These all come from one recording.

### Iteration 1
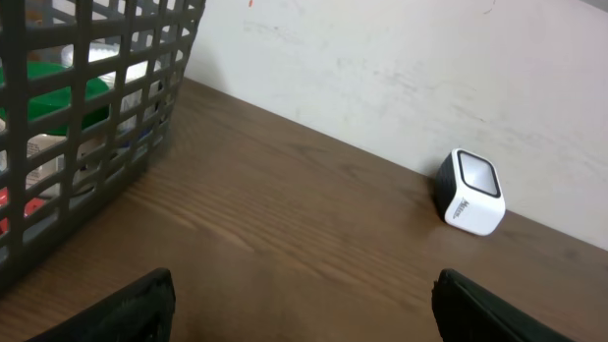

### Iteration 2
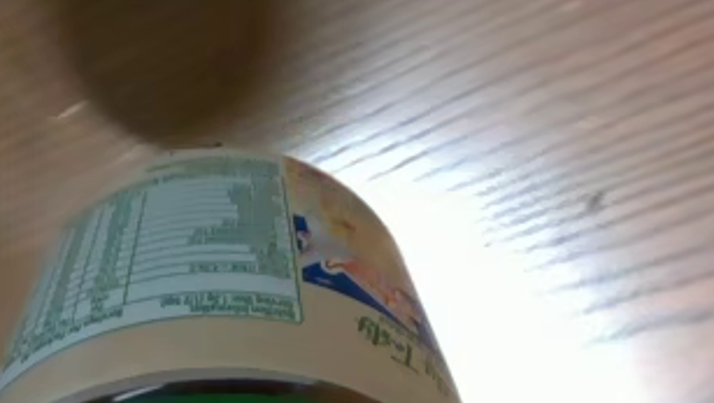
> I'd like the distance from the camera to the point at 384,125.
18.8 centimeters
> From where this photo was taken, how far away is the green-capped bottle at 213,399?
6.7 centimeters
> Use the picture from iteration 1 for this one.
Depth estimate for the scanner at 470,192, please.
48.1 centimeters
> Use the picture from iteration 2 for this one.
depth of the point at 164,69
17.7 centimeters
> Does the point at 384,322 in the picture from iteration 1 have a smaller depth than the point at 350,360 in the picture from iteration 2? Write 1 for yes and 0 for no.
0
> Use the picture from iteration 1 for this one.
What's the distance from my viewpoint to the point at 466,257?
44.6 centimeters
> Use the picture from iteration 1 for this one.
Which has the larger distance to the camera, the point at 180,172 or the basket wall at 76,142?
the point at 180,172
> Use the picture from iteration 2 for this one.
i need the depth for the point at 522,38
18.3 centimeters
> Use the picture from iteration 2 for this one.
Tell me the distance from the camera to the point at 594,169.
19.8 centimeters
